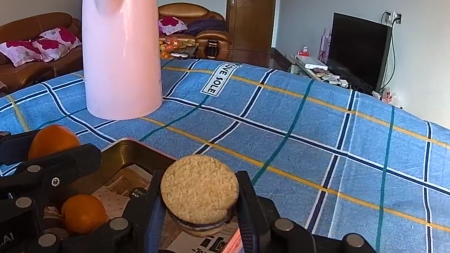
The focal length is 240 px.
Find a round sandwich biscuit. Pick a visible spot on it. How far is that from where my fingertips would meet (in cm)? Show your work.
Where the fingertips would meet: pixel (200, 182), depth ≈ 12.9 cm
Round sandwich biscuit: pixel (199, 187), depth ≈ 9.9 cm
Forward = object depth − fingertip depth = 9.9 − 12.9 = -3.0 cm
Right of the fingertips ≈ -0.1 cm
Down from the fingertips ≈ -0.6 cm
Total distance = √(forward² + right² + down²) = √((-3.0)² + (-0.1)² + (-0.6)²) = 3.1 cm
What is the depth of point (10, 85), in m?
1.440
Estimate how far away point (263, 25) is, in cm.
406.6
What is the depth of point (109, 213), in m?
0.205
